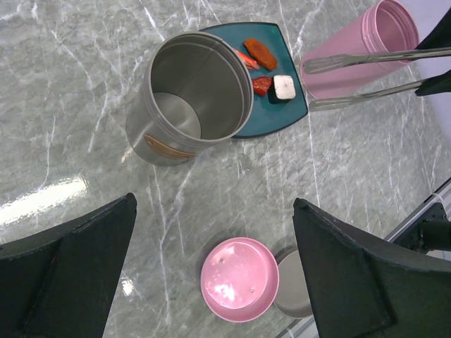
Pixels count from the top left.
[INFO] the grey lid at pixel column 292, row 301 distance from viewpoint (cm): 44.0
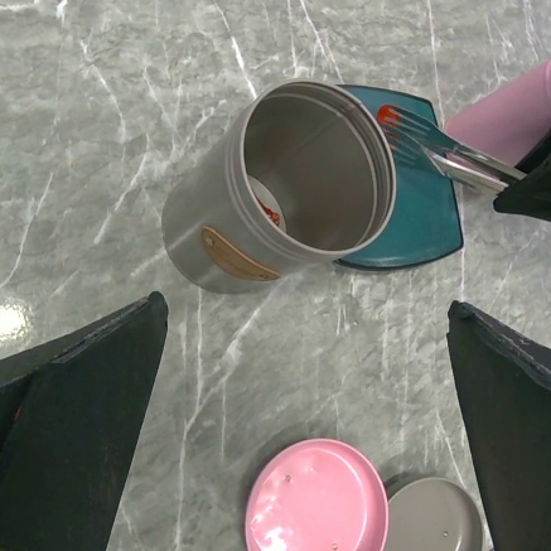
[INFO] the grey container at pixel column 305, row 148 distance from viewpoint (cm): 35.9
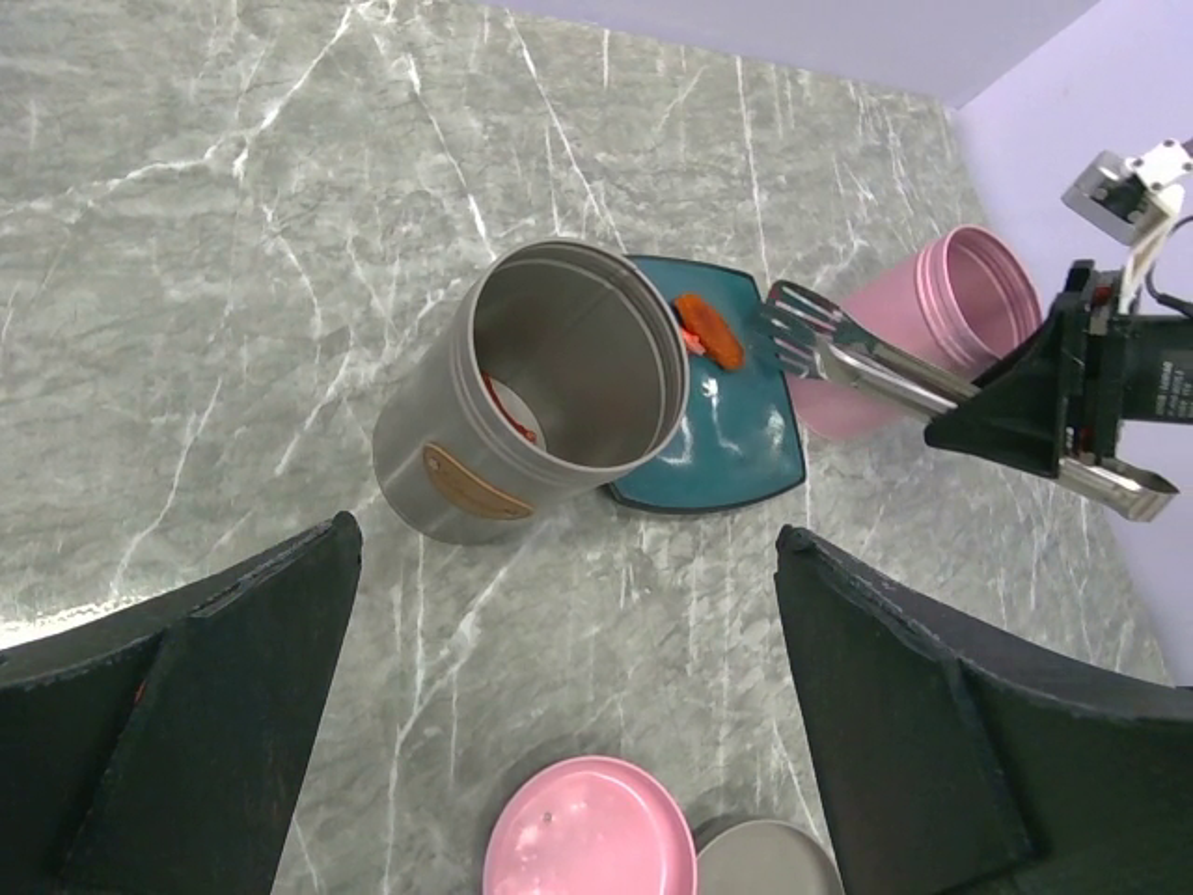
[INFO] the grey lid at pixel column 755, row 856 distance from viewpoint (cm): 43.2
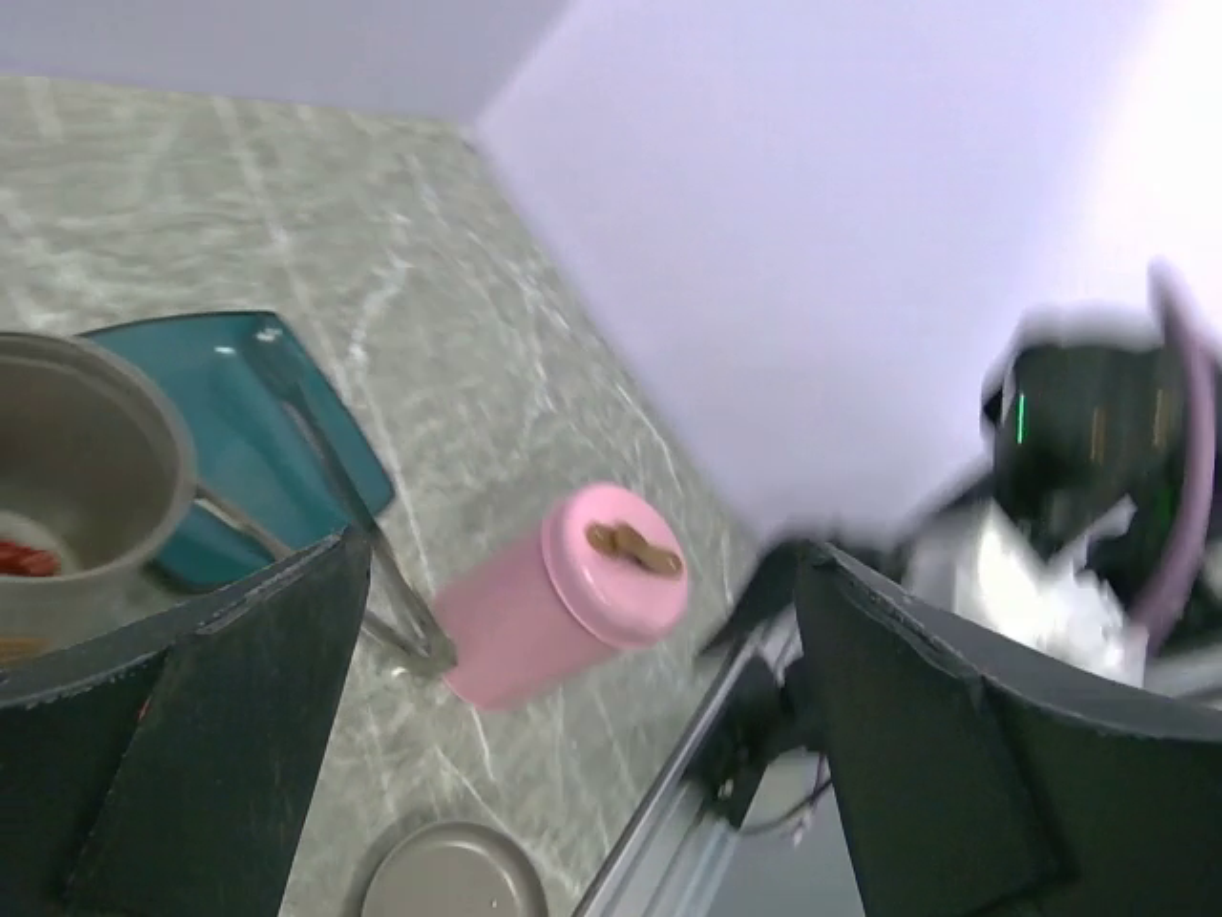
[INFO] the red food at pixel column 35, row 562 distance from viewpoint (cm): 36.7
